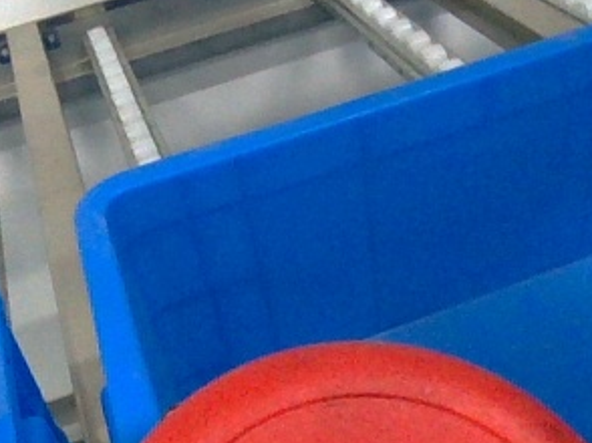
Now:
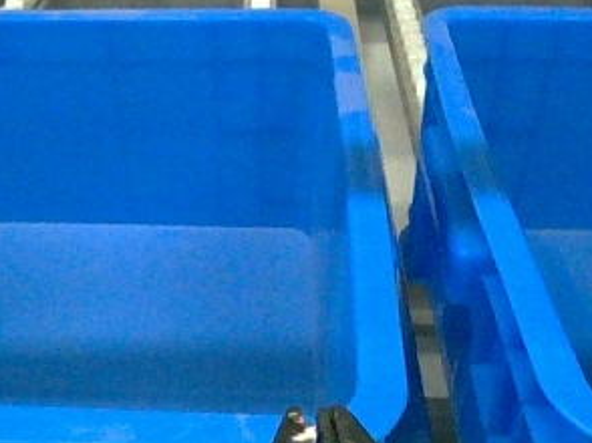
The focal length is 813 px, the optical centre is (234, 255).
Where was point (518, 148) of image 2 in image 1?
[251, 292]
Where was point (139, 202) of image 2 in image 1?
out of view
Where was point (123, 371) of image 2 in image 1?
out of view
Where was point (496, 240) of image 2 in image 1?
out of view
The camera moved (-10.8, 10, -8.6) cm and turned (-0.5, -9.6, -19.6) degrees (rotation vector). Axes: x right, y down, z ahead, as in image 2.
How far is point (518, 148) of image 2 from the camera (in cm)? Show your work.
Match in image 1: (251, 292)
Lens distortion: small
With the camera's turn undone = (251, 292) rotated by (0.5, 9.6, 19.6) degrees = (374, 313)
Shift in y = 313 - 148 = 165 px
Pixels from centre = 313 - 255 = 58 px
Depth = (focal length * move down - pixels from centre * move ahead) / shift = (813 * 10 - 58 * (-8.6)) / 165 = (8130 - (-498.8)) / 165 = 8628.8 / 165 = 52.3 cm
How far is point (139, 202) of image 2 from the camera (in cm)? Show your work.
Match in image 1: out of view, so can't triangulate
Depth by eye: about 55.7 cm
